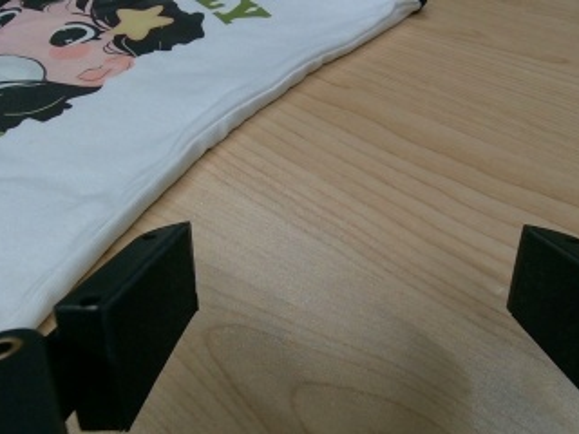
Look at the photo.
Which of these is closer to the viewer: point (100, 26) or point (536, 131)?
point (536, 131)

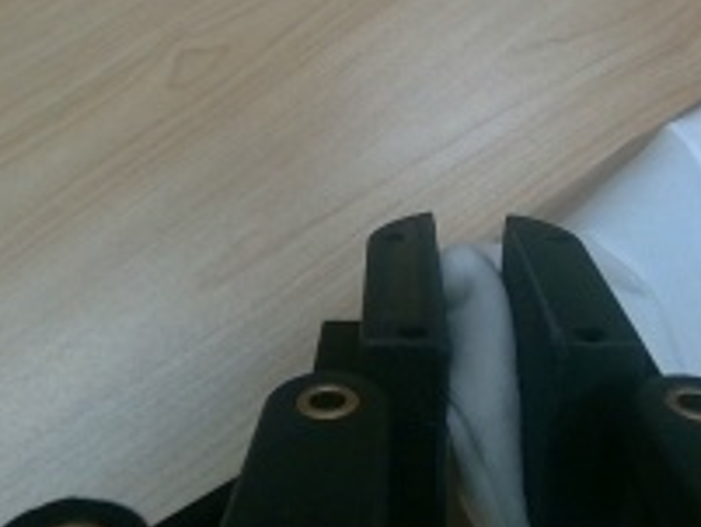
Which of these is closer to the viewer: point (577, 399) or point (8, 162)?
point (577, 399)

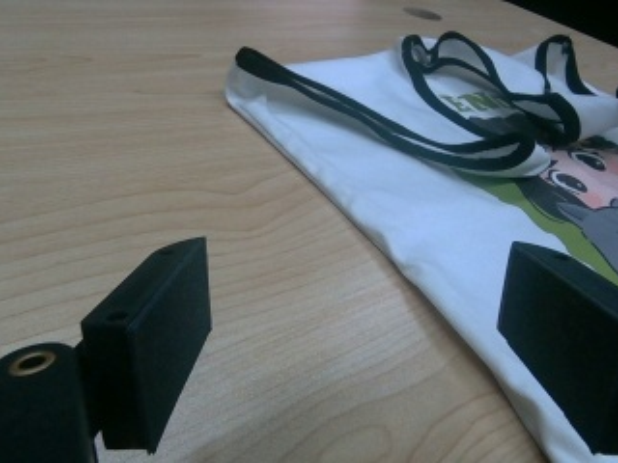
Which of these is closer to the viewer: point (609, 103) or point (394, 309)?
point (394, 309)

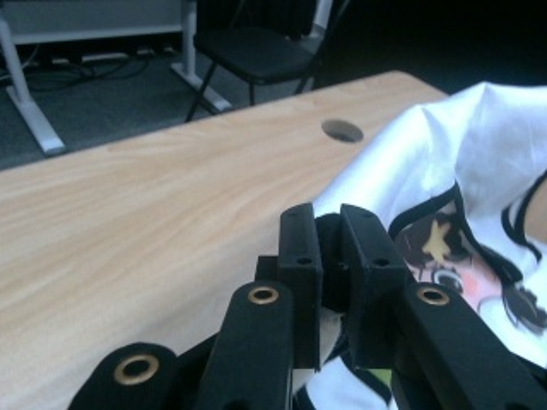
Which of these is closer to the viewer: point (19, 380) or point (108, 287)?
point (19, 380)

